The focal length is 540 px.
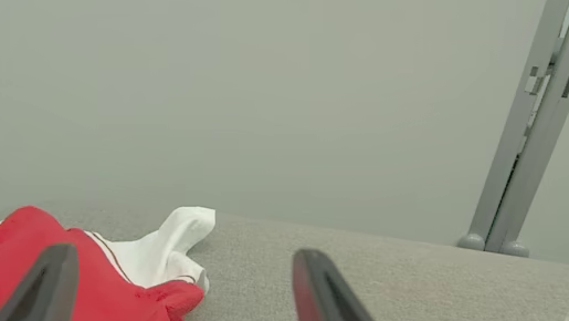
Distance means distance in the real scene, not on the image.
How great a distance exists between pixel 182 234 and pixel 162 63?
1.569 feet

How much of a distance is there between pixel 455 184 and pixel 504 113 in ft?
0.392

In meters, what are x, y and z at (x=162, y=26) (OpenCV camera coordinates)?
(-0.182, -0.201, 0.822)

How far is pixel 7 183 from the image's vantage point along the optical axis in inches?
35.40

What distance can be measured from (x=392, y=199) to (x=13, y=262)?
2.215 feet

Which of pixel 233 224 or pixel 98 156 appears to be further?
pixel 98 156

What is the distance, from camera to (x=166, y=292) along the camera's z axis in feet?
1.047

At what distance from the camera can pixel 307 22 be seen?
0.827 meters

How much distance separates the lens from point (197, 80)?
84.8cm

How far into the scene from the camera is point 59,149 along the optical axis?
2.885ft

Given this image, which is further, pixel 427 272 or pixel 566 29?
pixel 566 29

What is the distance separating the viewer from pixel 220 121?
2.850 feet

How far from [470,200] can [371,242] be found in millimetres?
424

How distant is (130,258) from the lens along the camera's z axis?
1.369 feet

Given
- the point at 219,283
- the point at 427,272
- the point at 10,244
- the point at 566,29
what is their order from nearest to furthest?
the point at 10,244 → the point at 219,283 → the point at 427,272 → the point at 566,29

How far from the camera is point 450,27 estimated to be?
0.831 m

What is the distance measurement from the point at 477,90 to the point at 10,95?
28.31 inches

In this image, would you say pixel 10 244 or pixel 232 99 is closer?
pixel 10 244

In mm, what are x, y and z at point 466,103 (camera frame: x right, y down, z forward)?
(255, -77, 864)

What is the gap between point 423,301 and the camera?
433mm

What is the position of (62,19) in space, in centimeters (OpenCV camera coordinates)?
(-33.9, -22.0, 81.5)

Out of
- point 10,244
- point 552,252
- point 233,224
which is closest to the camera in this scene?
point 10,244

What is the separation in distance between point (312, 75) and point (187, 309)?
1.925 feet
